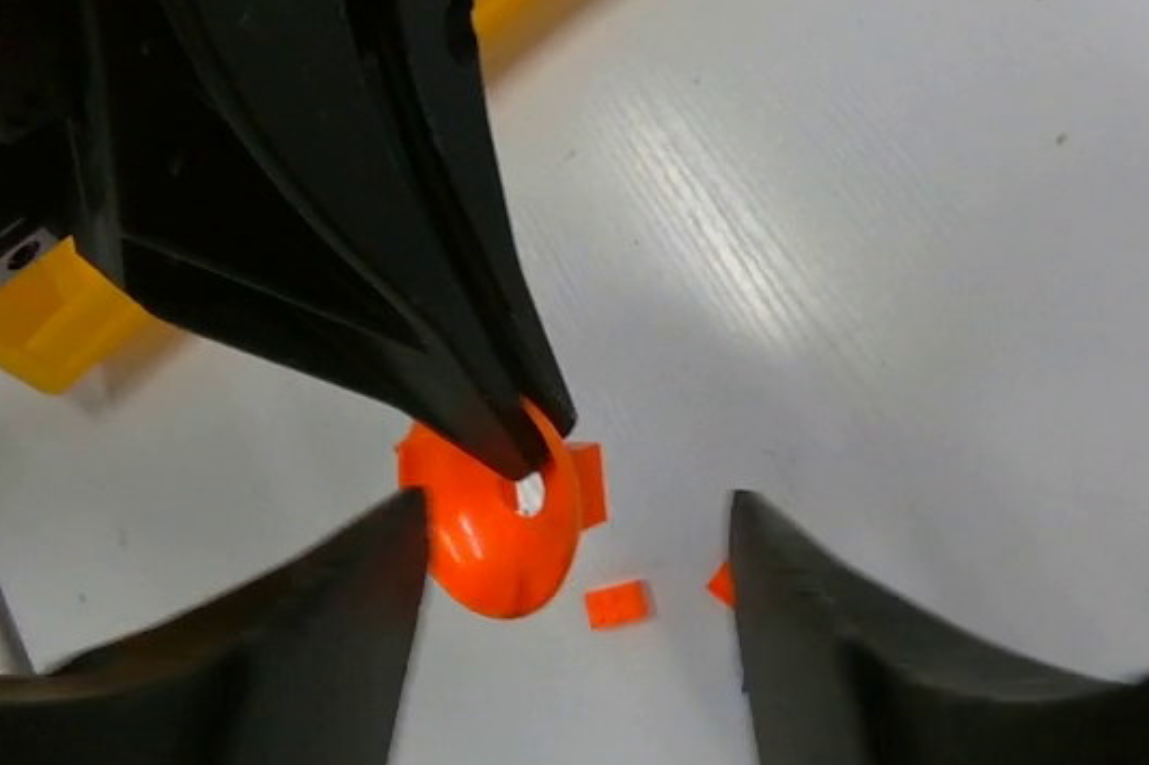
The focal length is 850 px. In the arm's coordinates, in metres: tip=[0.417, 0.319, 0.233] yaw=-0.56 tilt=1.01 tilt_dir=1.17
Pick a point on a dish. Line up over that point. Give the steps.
Dish: at (477, 548)
Spot straight below the gripper: (584, 506)
Error right in the picture ≈ -0.022 m
Error up in the picture ≈ -0.008 m
Picture right, in the arm's axes = (cos(yaw), sin(yaw)) = (cos(-0.56), sin(-0.56)) = (0.847, -0.531)
Picture up, in the arm's axes = (-sin(yaw), cos(yaw)) = (0.531, 0.847)
Move = error right × picture right + error up × picture up = -0.022 × (0.847, -0.531) + (-0.008) × (0.531, 0.847) = (-0.023, 0.005) m
New position = tip + move = (0.417, 0.319) + (-0.023, 0.005) = (0.394, 0.324) m
Length of the move = √((-0.023)² + 0.005²) = 0.024 m
Lined up before moving (within 0.02 m)? 0.024 ≥ 0.02, so no
